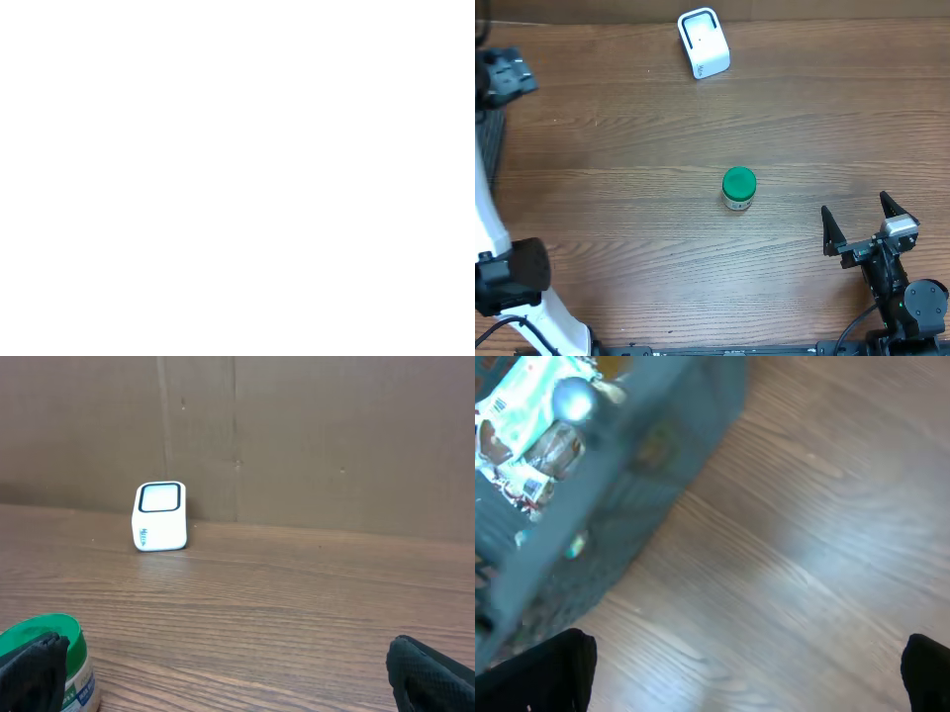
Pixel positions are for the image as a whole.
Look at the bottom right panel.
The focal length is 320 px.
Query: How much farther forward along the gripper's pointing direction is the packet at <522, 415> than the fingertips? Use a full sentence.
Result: Projected onto the approach axis, the distance from the fingertips to the packet at <522, 415> comes to 26.8 centimetres.
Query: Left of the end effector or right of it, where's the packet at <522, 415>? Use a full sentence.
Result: Aligning the TCP with the packet at <522, 415> requires a shift to the left.
